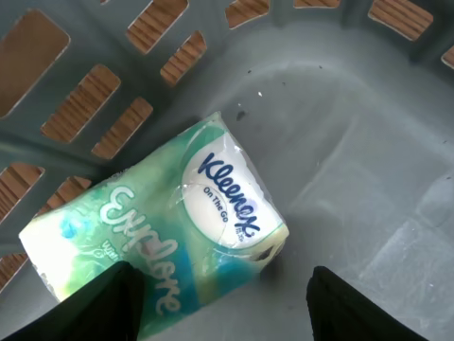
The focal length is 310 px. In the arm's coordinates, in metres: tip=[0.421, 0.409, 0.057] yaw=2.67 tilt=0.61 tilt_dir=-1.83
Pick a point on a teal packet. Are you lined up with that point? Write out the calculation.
Teal packet: at (180, 217)
Going straight down, the gripper lands at: (221, 278)
Error right in the picture ≈ -0.014 m
Error up in the picture ≈ 0.020 m
Picture right, in the arm's axes = (cos(yaw), sin(yaw)) = (cos(2.67), sin(2.67)) = (-0.891, 0.454)
Picture up, in the arm's axes = (-sin(yaw), cos(yaw)) = (-0.454, -0.891)
Move = error right × picture right + error up × picture up = -0.014 × (-0.891, 0.454) + 0.020 × (-0.454, -0.891) = (0.003, -0.024) m
Target = tip + move = (0.421, 0.409) + (0.003, -0.024) = (0.424, 0.385) m
Distance to move = √(0.003² + (-0.024)²) = 0.024 m
Lined up (within 0.02 m)? 0.024 ≥ 0.02, so no
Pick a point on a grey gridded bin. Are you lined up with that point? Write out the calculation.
Grey gridded bin: at (382, 148)
Going straight down, the gripper lands at: (221, 278)
Error right in the picture ≈ 0.060 m
Error up in the picture ≈ 0.047 m
Picture right, in the arm's axes = (cos(yaw), sin(yaw)) = (cos(2.67), sin(2.67)) = (-0.891, 0.454)
Picture up, in the arm's axes = (-sin(yaw), cos(yaw)) = (-0.454, -0.891)
Move = error right × picture right + error up × picture up = 0.060 × (-0.891, 0.454) + 0.047 × (-0.454, -0.891) = (-0.075, -0.015) m
Target = tip + move = (0.421, 0.409) + (-0.075, -0.015) = (0.346, 0.394) m
Distance to move = √((-0.075)² + (-0.015)²) = 0.076 m
Lined up (within 0.02 m)? 0.076 ≥ 0.02, so no
